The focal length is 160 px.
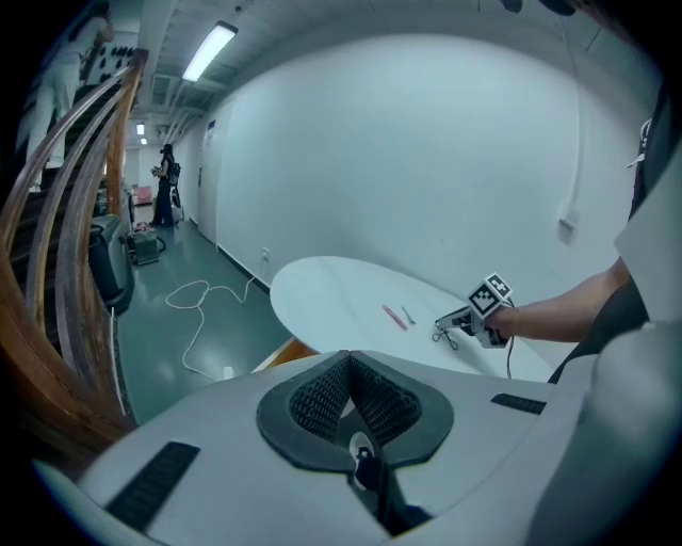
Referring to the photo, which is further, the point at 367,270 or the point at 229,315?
the point at 229,315

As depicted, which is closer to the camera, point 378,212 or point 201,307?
point 378,212

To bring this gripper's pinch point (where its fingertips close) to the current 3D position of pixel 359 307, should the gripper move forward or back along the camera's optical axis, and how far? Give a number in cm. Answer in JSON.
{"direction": "forward", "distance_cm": 33.7}

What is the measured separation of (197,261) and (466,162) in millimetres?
2578

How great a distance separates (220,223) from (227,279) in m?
0.836

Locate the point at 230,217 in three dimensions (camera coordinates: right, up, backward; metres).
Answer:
(-1.280, 0.620, -1.535)

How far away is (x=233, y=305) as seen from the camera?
1220 mm

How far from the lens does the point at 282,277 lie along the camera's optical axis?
1.563 feet

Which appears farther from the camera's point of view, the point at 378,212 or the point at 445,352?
the point at 378,212

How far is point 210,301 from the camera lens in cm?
116.2

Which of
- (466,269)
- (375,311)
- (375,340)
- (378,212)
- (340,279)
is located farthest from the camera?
(378,212)

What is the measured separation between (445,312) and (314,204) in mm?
913

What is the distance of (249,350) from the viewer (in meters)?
0.936

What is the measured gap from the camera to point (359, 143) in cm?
72.3

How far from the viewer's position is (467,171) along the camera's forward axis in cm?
53.3

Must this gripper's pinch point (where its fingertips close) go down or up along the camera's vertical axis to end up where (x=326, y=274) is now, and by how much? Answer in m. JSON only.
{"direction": "up", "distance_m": 0.045}

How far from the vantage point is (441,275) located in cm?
71.1

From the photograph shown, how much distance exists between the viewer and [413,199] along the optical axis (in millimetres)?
686

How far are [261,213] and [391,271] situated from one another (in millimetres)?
1163

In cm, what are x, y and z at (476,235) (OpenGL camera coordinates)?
(58.2, 16.5, -58.8)

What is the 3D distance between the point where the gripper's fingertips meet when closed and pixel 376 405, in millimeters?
44

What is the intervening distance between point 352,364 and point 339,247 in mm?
881

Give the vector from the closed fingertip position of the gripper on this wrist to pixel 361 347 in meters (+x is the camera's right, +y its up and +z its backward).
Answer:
(0.028, -0.107, -0.215)

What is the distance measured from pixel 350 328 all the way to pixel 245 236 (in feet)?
5.125

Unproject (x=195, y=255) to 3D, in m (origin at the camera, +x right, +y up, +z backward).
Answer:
(-1.963, 0.222, -1.666)

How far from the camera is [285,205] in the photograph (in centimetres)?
108.4

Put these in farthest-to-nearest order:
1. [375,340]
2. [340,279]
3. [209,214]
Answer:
1. [209,214]
2. [340,279]
3. [375,340]
